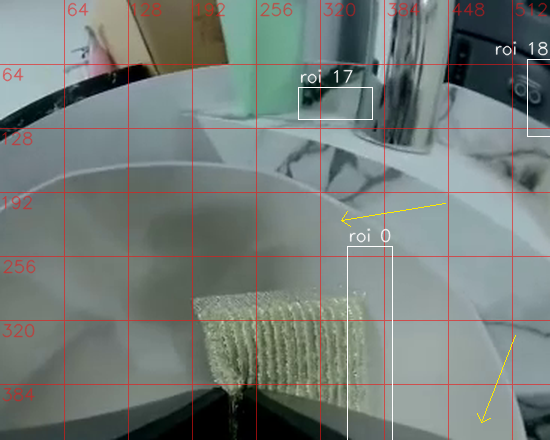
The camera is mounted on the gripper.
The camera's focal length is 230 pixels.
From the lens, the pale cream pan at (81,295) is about 10.8 centimetres away.
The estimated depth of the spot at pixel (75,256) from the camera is 10.8 centimetres.
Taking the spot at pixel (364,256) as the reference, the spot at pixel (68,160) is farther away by 4.9 centimetres.
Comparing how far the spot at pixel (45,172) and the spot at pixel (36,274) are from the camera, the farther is the spot at pixel (45,172).
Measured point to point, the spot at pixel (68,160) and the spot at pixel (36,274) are 12.4 centimetres apart.
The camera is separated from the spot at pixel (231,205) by 13.5 centimetres.
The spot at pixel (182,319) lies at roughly 13.9 centimetres from the camera.
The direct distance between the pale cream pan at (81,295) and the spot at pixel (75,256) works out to 2.6 centimetres.
